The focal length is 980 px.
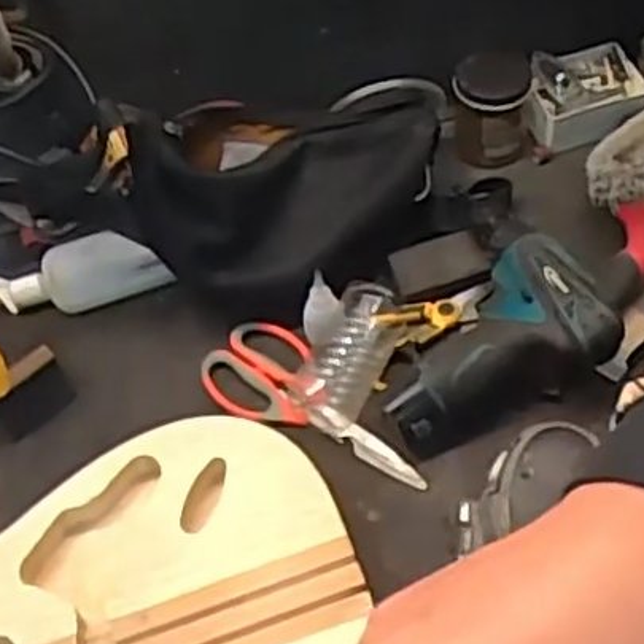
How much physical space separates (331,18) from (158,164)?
0.220 metres

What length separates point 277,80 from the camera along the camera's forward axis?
0.883 meters

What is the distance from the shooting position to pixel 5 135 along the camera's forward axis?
80.1 cm

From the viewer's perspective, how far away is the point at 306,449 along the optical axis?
75.2 centimetres

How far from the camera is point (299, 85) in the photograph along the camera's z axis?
2.931ft

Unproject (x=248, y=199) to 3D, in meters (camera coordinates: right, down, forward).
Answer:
(-0.057, -0.096, 0.766)

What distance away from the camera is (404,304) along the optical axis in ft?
2.679

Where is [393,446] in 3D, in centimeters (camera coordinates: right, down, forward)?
(5.5, 9.5, 76.1)

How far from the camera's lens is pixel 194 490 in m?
0.729

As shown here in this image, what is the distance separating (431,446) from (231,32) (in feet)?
1.261

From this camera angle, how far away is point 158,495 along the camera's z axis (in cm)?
73.6

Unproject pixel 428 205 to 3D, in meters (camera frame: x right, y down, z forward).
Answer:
(0.094, -0.102, 0.860)

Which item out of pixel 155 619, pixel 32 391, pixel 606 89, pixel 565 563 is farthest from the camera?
pixel 606 89

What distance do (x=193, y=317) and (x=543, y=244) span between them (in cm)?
29.7

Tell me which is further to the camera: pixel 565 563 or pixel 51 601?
pixel 51 601

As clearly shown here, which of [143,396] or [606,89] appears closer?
[143,396]

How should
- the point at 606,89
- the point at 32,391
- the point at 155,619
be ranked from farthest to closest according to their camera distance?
the point at 606,89
the point at 32,391
the point at 155,619

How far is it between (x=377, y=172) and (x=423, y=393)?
19.2 cm

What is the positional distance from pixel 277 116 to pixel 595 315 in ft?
0.991

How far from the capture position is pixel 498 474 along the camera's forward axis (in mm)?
594

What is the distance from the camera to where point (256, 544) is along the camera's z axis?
69.6 cm

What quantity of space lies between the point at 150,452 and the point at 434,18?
0.449 metres

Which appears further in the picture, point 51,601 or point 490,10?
point 490,10
